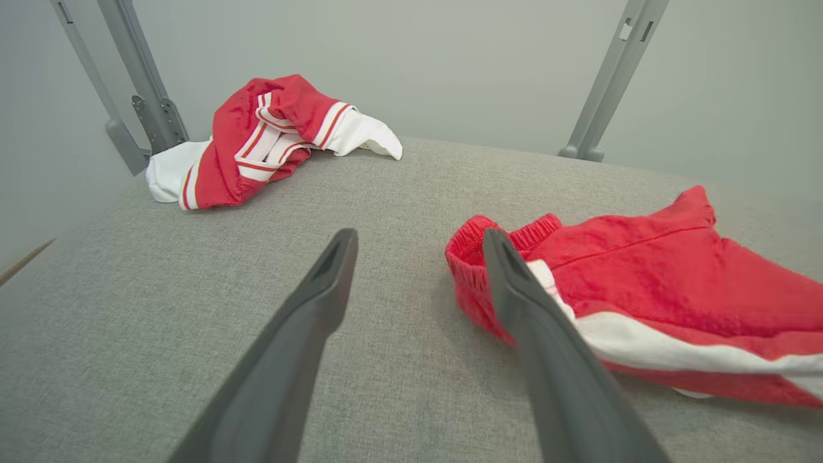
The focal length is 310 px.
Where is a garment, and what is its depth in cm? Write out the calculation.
Location: (278, 119)
Endpoints: (147, 169), (357, 110)
Size in pixels = sqrt((357 - 147)^2 + (169 - 110)^2) = 218 px
Real size: about 21.3 cm
Depth = focal length * real size / size in pixels = 310 * 21.3 / 218 = 30.3 cm
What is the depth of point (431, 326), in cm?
20.7
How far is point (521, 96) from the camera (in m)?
0.616
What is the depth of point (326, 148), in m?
0.330
